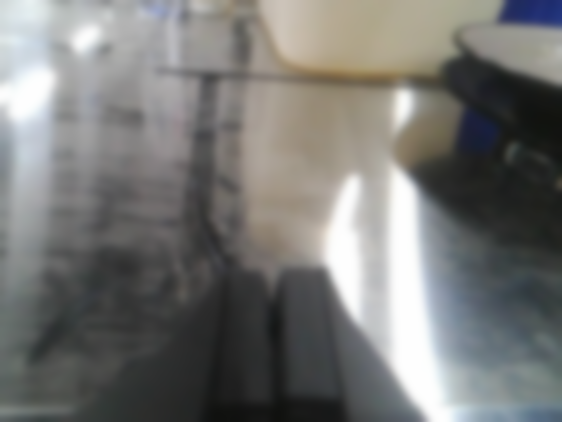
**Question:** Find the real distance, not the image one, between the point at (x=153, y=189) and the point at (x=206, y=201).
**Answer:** roughly 3.2 centimeters

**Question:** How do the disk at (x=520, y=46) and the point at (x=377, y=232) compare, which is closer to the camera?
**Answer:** the point at (x=377, y=232)

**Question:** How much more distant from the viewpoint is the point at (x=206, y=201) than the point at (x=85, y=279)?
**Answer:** roughly 5.4 centimeters

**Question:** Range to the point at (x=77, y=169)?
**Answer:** roughly 25.5 centimeters

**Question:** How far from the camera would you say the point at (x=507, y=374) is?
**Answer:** roughly 17.9 centimeters

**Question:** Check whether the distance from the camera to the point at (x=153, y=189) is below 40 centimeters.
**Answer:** yes

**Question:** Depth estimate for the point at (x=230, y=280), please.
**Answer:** roughly 9.5 centimeters

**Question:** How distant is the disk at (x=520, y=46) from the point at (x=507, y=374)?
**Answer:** roughly 27.4 centimeters

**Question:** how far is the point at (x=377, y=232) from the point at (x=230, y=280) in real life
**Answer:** roughly 15.8 centimeters

